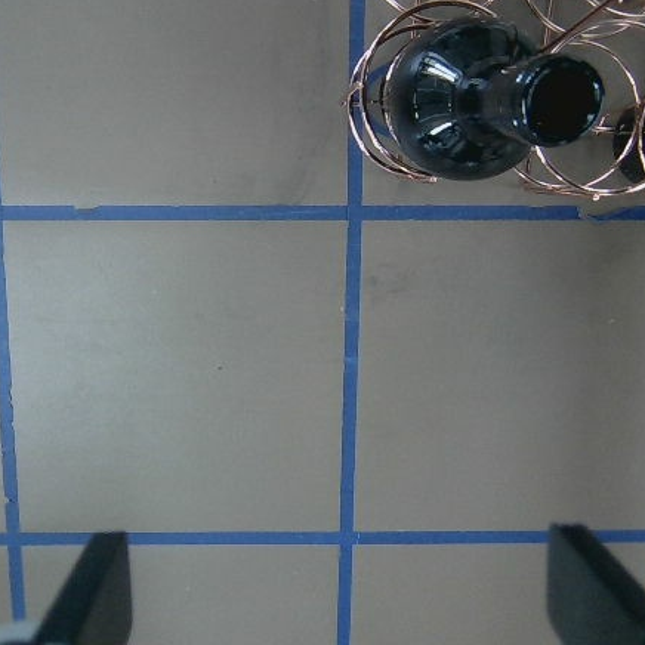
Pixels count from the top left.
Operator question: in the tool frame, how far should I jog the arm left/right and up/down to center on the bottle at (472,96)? 61 millimeters to the right and 123 millimeters up.
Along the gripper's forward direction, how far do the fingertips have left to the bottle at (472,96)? ~114 millimeters.
